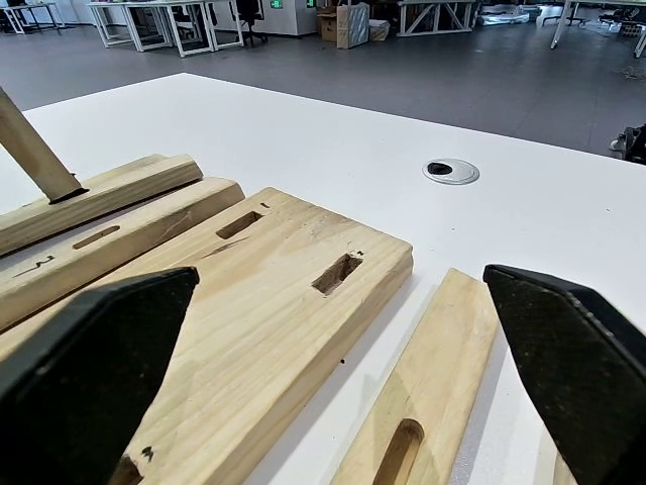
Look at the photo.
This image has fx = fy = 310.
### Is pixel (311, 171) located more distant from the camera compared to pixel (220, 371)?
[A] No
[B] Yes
B

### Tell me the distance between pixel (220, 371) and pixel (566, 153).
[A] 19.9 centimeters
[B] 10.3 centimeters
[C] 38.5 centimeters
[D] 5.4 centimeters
C

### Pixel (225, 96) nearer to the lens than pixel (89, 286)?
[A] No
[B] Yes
A

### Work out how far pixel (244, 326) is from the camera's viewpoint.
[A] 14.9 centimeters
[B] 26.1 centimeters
A

